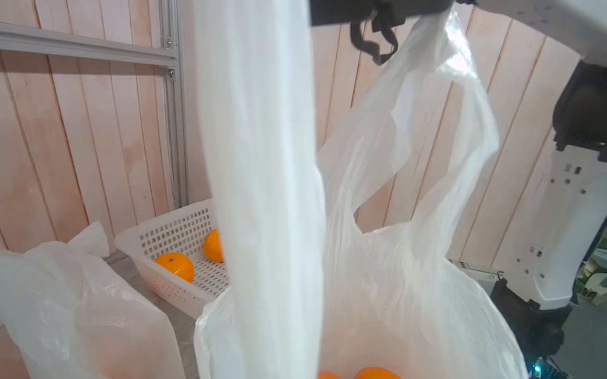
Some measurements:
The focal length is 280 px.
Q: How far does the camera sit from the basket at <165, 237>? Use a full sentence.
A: The basket at <165, 237> is at a depth of 0.533 meters.
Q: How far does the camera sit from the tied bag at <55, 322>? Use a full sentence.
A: The tied bag at <55, 322> is at a depth of 0.234 meters.
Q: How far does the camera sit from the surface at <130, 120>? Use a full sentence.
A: The surface at <130, 120> is at a depth of 0.627 meters.
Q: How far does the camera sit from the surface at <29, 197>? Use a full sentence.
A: The surface at <29, 197> is at a depth of 0.445 meters.
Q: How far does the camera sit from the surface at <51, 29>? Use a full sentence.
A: The surface at <51, 29> is at a depth of 0.460 meters.
